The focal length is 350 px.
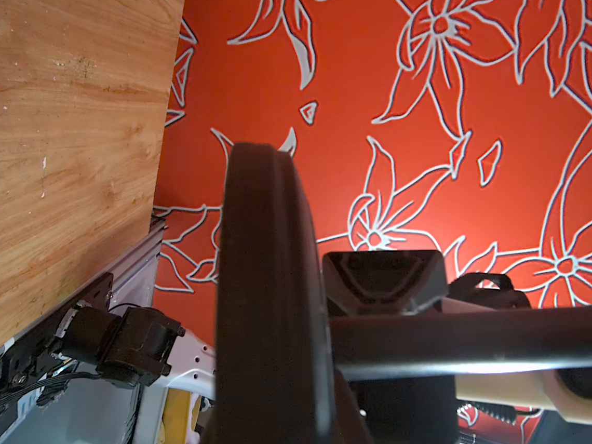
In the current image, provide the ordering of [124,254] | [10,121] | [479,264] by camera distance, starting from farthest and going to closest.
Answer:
[479,264] → [124,254] → [10,121]

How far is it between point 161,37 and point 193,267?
17.94 inches

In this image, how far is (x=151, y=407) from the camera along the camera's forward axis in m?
0.806

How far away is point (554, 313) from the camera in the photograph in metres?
0.133

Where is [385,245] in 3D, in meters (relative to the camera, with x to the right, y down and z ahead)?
(0.186, 0.042, 0.748)

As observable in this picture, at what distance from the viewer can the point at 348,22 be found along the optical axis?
63.8 cm

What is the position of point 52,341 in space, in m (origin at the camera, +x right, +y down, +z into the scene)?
(-0.311, 0.141, 0.447)

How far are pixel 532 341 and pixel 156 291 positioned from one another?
806 mm

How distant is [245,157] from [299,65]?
641mm

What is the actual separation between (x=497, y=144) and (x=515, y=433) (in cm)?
63.9

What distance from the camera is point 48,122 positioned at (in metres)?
0.338

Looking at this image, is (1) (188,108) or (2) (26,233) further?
(1) (188,108)

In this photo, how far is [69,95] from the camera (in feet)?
1.173

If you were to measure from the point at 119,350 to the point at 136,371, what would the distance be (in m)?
0.033

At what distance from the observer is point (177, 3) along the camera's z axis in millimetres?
544

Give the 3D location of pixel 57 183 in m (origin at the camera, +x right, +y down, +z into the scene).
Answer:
(-0.268, -0.042, 0.379)

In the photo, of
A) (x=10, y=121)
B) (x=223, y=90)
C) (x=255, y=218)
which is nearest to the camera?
(x=255, y=218)

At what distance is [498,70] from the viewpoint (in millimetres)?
648

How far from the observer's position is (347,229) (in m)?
0.744

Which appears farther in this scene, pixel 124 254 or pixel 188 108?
pixel 188 108

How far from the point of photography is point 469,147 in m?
0.687

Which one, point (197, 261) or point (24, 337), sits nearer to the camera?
point (24, 337)

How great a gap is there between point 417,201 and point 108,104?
1.891 feet
